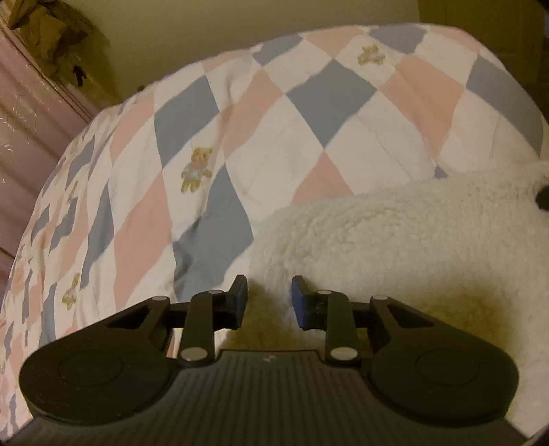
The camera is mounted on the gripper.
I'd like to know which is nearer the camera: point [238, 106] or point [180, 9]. point [238, 106]
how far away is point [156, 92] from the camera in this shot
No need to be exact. 47 cm
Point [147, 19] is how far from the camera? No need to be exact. 110 cm
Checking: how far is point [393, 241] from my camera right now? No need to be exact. 14 cm
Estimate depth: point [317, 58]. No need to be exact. 40 cm
